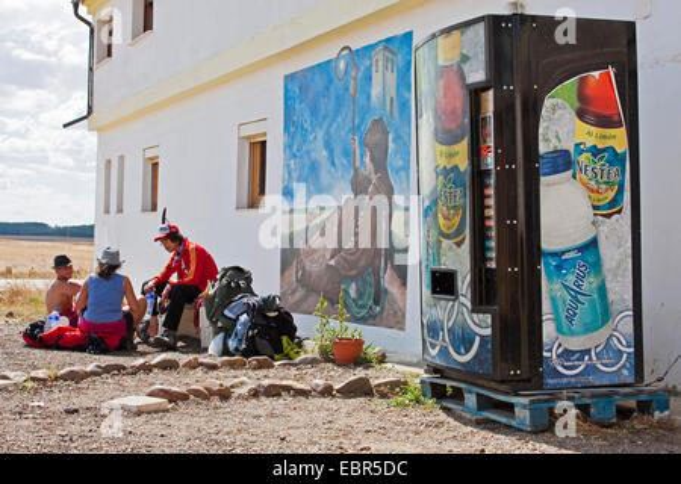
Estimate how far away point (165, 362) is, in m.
7.62
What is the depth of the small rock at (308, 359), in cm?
780.1
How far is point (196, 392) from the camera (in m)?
6.01
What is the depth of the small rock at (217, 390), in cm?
609.4
